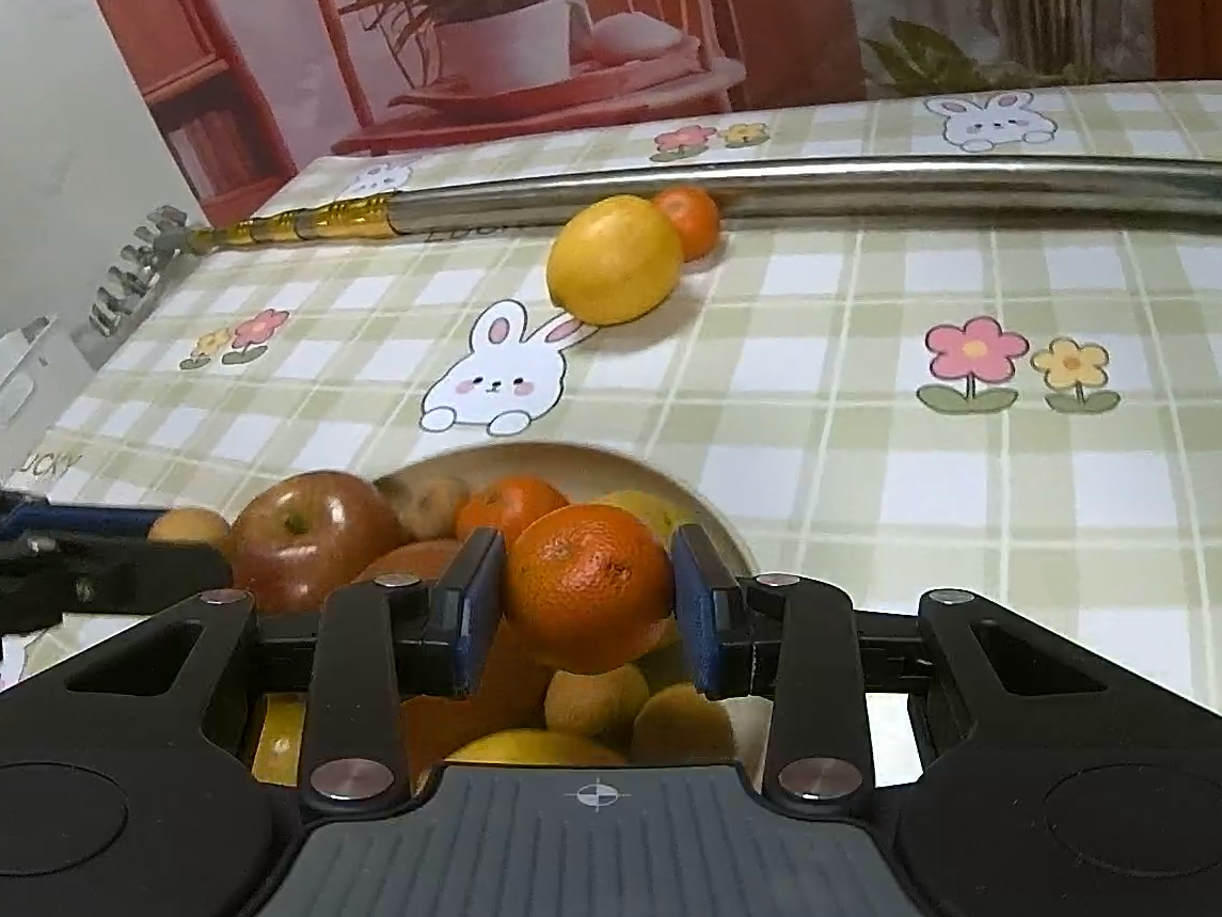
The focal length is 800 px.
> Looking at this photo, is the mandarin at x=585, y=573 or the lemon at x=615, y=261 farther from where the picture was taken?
The lemon.
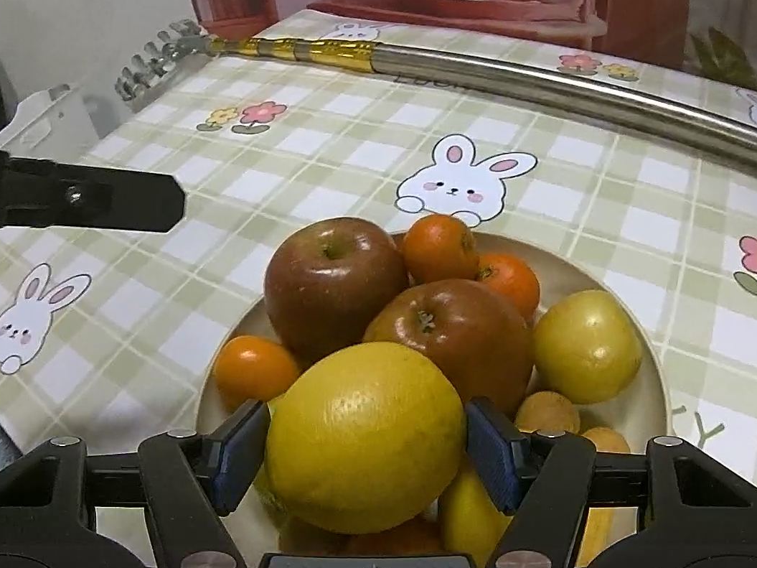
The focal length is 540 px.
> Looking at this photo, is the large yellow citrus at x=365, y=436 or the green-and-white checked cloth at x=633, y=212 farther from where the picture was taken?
The green-and-white checked cloth.
